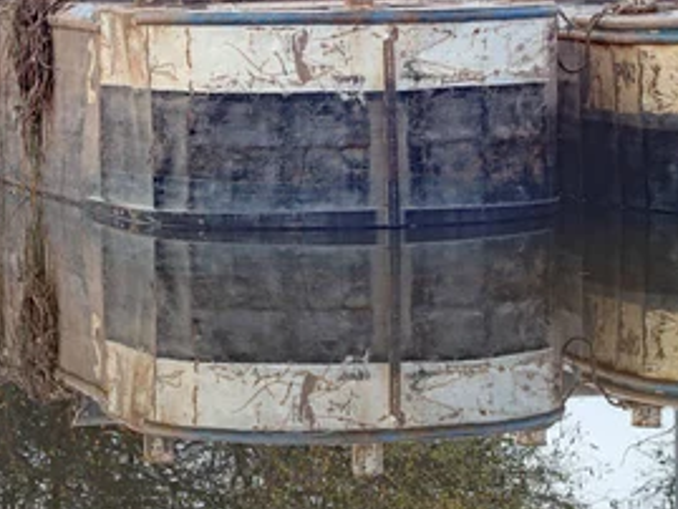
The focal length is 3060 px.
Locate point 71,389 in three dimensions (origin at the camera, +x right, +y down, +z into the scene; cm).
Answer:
(-139, 70, 1590)

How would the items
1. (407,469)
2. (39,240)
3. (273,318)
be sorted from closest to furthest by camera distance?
(407,469) < (273,318) < (39,240)

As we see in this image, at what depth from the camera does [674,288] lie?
17.4 metres

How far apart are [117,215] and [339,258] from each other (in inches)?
79.6

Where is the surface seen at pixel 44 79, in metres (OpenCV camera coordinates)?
(-2.03, -1.21, 21.01)

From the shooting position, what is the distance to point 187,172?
62.4 ft

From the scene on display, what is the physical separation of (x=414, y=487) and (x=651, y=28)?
587 centimetres

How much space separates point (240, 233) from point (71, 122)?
7.19 ft

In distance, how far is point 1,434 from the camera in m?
15.0

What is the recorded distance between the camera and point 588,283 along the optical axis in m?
17.7

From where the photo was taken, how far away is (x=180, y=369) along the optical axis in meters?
15.8

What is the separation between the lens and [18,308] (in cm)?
1798

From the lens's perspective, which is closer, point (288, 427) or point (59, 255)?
point (288, 427)

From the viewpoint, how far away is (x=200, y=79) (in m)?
18.8

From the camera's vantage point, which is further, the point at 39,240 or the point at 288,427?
the point at 39,240

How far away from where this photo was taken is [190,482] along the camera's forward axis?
14.0 m

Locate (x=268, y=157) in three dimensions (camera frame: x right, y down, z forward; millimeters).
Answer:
(-434, -597, 18821)

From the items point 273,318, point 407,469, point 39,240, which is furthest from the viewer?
point 39,240

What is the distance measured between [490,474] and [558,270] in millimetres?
4080

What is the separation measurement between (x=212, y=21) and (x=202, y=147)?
81cm

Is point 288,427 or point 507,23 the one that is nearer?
point 288,427

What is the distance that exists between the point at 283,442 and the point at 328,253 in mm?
4049

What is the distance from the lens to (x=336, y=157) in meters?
18.8
